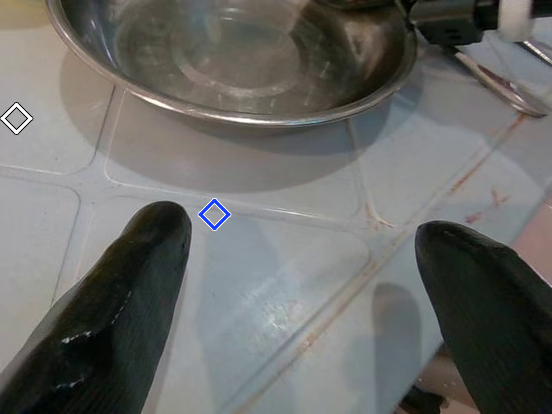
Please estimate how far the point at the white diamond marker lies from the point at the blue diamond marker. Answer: Around 3.7 inches, point to point.
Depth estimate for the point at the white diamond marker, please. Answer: Maybe 5.6 inches.
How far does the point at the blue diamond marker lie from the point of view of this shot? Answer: Depth: 5.1 inches.
